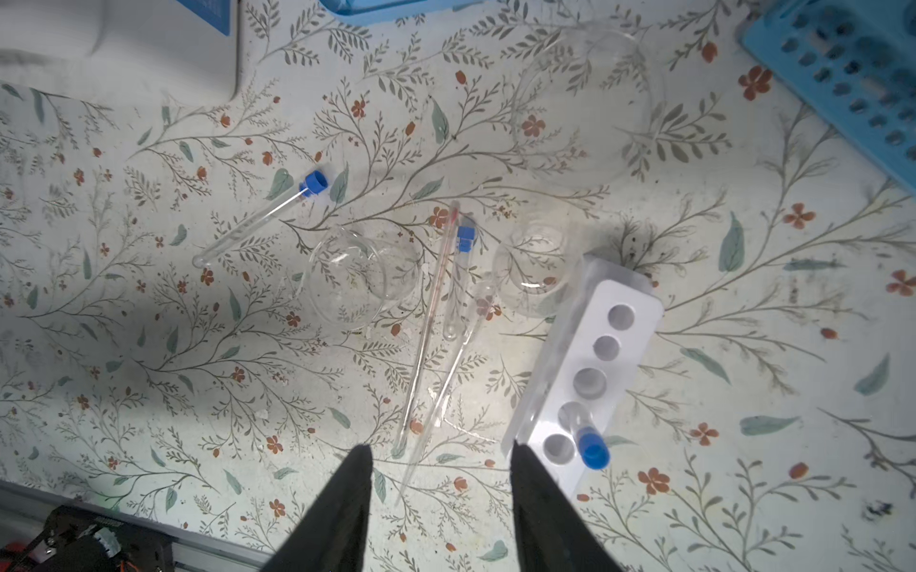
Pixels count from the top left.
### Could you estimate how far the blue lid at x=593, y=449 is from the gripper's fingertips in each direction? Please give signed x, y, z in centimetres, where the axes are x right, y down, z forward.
(7.2, 2.5, 5.6)

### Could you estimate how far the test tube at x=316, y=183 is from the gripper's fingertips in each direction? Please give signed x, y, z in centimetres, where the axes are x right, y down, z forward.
(-10.1, -12.3, 16.7)

